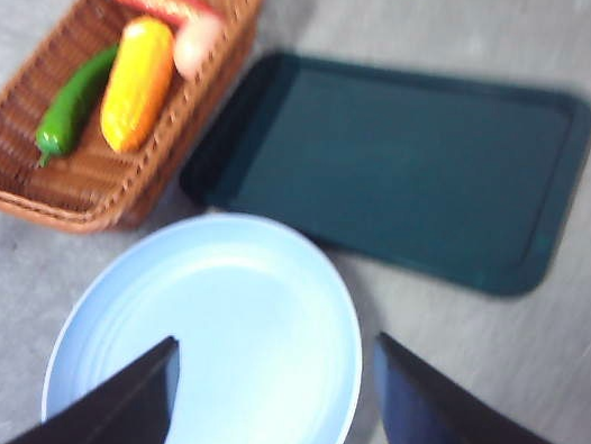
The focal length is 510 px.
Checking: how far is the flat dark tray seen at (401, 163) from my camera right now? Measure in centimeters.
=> 35.7 centimeters
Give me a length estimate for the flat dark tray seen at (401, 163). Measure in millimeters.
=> 273 millimeters
